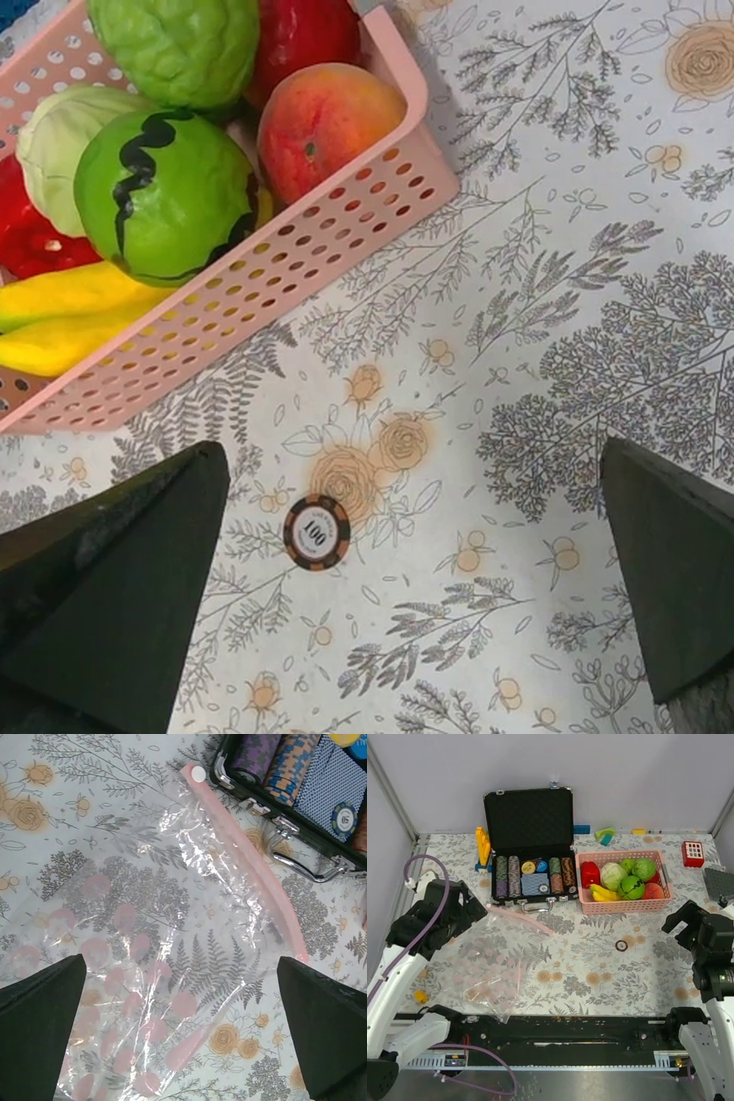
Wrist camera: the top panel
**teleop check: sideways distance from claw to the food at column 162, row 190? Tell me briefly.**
105 mm to the left, more or less.

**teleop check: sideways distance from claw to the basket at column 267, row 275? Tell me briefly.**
75 mm to the left, more or less.

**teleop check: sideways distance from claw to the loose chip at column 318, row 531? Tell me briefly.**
51 mm to the left, more or less.

